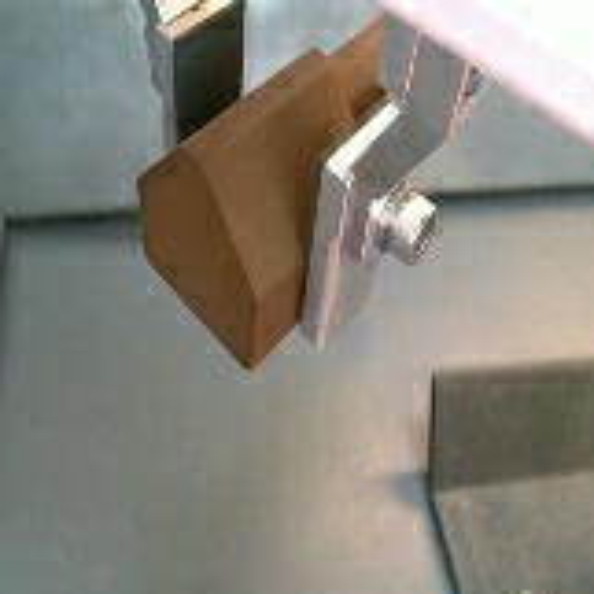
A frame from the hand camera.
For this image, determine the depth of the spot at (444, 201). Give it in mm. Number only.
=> 383
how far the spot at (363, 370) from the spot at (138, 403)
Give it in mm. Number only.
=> 115
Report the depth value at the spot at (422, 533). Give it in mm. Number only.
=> 261
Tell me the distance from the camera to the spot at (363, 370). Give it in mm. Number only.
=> 303
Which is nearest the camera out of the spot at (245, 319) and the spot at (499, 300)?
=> spot at (245, 319)
